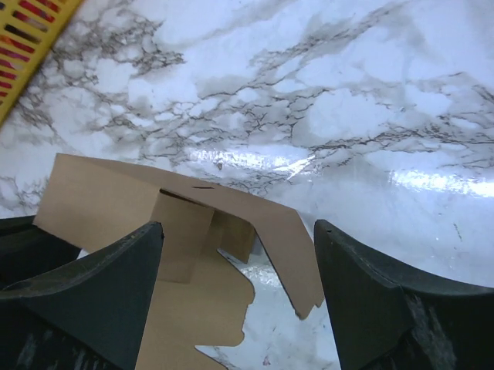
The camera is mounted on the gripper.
Question: Is the gripper to the right or left of the brown cardboard paper box at (96, 200) in the image?
Answer: Right

Question: Image-space vertical direction needed to move the yellow basket at (33, 23) onto the brown cardboard paper box at (96, 200): up or down?
Answer: Down

Question: Determine whether the yellow basket at (33, 23) lies to the left or right of the gripper fingers in image coordinates.
Answer: Left

Question: Would a robot that picked up the yellow basket at (33, 23) and carried it to the brown cardboard paper box at (96, 200) need to move it farther from the camera or closer to the camera?
Answer: Closer

